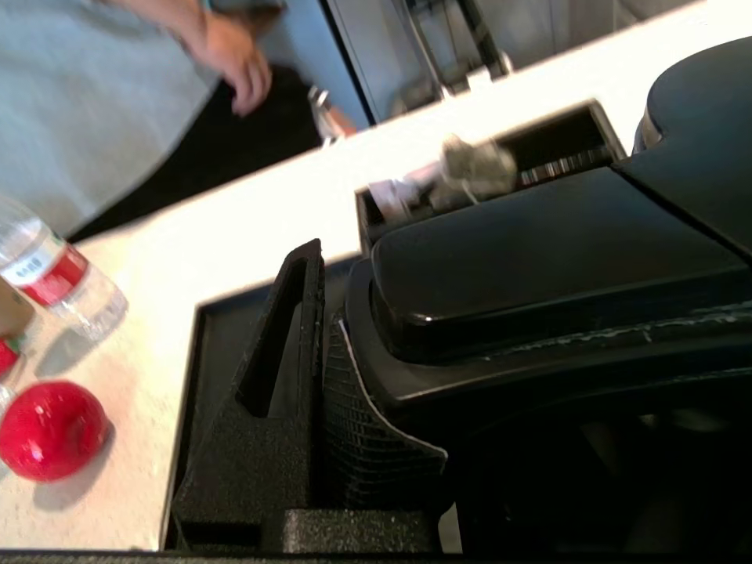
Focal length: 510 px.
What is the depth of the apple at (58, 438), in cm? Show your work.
Actual size ≈ 7.7 cm
Edge pixels: (16, 396), (86, 465)
Apparent size = √((86 - 16)² + (465 - 396)²) = 98 px
Depth = focal length · actual size / apparent size = 510 · 7.7 / 98 = 40.1 cm
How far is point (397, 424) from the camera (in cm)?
6.9
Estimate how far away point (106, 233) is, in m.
0.714
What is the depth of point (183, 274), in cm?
54.5
